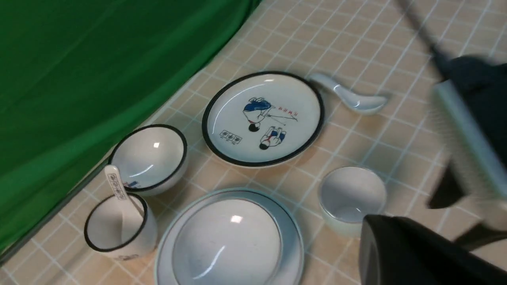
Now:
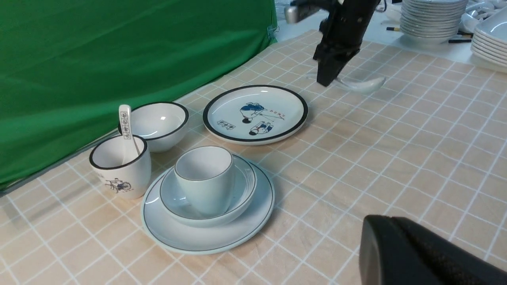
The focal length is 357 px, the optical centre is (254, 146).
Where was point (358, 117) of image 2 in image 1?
[384, 105]
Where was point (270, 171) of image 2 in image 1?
[290, 201]
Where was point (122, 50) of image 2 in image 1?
[89, 68]
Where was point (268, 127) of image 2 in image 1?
[281, 135]
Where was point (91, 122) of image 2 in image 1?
[75, 159]
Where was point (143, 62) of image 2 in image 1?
[117, 73]
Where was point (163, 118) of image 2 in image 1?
[156, 144]
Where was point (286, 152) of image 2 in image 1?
[307, 170]
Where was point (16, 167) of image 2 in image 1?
[6, 232]
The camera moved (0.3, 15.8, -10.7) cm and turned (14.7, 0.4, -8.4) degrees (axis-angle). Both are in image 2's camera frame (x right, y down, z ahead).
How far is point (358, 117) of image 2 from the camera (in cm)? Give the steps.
Match in image 1: (384, 105)
Lens distortion: small
Corrected for the turn = (384, 105) rotated by (-14.7, -0.4, 8.4) degrees = (380, 216)
Parallax in y = 216 - 117 = 99 px
Pixels from centre = 216 - 146 = 70 px
Depth = (focal length × move down - pixels from centre × move ahead) / parallax = (357 × 15.8 - 70 × (-10.7)) / 99 = (5640.6 - (-749)) / 99 = 6389.6 / 99 = 64.5 cm
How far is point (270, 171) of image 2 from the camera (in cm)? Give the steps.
Match in image 1: (290, 201)
Lens distortion: small
Corrected for the turn = (290, 201) rotated by (-14.7, -0.4, 8.4) degrees = (274, 306)
Parallax in y = 306 - 171 = 135 px
Pixels from centre = 306 - 146 = 160 px
Depth = (focal length × move down - pixels from centre × move ahead) / parallax = (357 × 15.8 - 160 × (-10.7)) / 135 = (5640.6 - (-1712)) / 135 = 7352.6 / 135 = 54.5 cm
